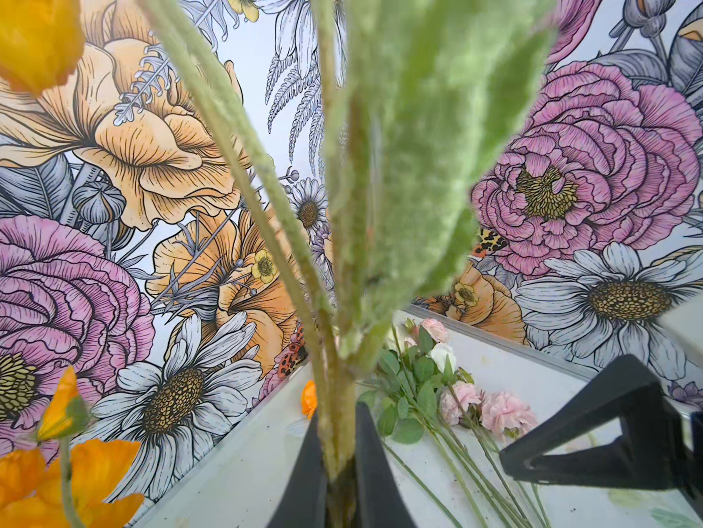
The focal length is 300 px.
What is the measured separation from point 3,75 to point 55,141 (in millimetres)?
64

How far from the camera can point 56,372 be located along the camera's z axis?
36.6 cm

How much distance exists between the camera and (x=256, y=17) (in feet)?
1.507

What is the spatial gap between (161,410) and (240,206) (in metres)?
0.339

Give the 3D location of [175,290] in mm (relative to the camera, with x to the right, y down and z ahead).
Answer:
(-276, 38, 456)

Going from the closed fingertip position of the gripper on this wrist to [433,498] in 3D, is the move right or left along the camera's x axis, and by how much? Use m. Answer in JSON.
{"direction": "right", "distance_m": 0.121}

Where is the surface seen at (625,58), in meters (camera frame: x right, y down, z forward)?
(0.376, -0.265, 0.411)

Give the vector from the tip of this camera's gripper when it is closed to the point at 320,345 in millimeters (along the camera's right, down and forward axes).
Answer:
(-8, -23, 3)

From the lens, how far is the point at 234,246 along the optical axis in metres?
0.519

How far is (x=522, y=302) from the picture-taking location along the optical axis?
26.04 inches

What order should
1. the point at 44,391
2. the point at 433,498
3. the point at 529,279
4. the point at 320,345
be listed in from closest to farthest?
1. the point at 320,345
2. the point at 44,391
3. the point at 433,498
4. the point at 529,279

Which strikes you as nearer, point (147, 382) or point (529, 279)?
point (147, 382)

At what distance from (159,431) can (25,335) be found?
24.0cm

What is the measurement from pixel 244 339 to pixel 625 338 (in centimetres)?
71.4

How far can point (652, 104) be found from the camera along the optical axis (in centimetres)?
41.5

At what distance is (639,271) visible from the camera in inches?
20.04

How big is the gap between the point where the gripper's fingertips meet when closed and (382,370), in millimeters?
477

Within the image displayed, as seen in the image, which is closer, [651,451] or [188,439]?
[651,451]

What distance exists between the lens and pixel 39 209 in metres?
0.323

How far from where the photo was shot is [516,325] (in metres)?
0.695

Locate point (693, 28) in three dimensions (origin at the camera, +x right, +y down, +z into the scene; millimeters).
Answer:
(417, -269, 366)

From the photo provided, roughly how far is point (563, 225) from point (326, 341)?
0.611 m

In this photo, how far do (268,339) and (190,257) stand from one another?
23.7 centimetres

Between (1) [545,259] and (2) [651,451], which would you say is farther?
(1) [545,259]

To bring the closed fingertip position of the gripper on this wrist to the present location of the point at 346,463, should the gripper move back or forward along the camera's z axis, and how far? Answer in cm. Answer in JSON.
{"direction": "back", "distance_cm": 2.0}

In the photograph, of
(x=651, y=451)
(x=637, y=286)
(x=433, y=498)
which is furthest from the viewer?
(x=637, y=286)

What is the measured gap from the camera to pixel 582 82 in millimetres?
448
